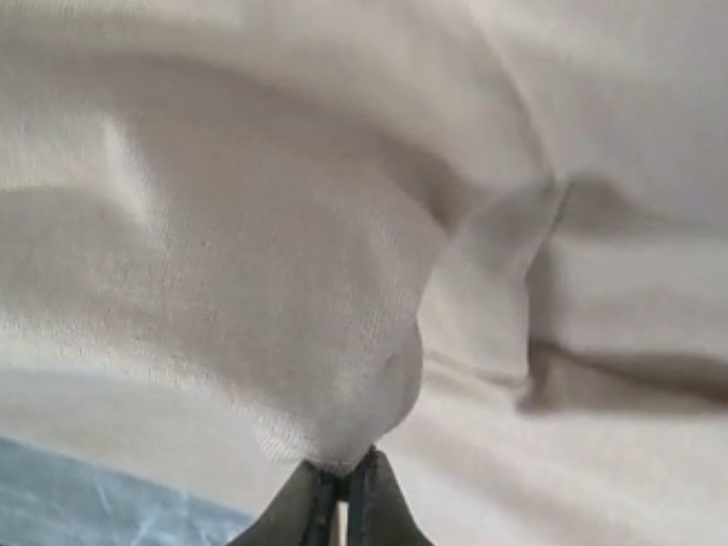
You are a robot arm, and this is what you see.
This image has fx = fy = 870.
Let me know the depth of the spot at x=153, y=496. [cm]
Roughly 30.8cm.
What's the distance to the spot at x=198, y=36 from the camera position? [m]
Roughly 0.149m.
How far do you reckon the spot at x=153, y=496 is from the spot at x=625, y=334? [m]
Roughly 0.193m.
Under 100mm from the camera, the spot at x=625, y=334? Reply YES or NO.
NO.
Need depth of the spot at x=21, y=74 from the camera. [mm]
Roughly 156mm.
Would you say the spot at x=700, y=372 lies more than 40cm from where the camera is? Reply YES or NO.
NO.
